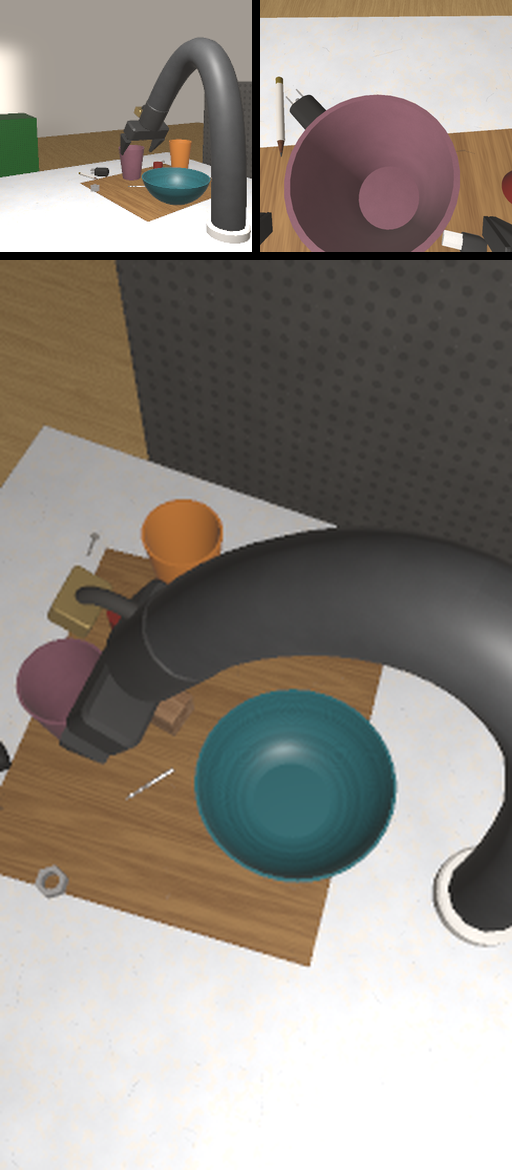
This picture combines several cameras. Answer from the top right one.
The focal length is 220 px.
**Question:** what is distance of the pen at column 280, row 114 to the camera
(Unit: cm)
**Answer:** approx. 24.7 cm

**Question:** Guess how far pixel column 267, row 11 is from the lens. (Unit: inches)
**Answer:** approx. 51.5 in

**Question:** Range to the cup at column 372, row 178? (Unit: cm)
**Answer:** approx. 21.1 cm

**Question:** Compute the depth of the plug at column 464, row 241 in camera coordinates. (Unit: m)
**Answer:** approx. 0.172 m

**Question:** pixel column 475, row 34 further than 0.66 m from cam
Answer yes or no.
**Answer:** no

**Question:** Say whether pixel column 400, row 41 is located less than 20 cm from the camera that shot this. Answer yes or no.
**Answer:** no

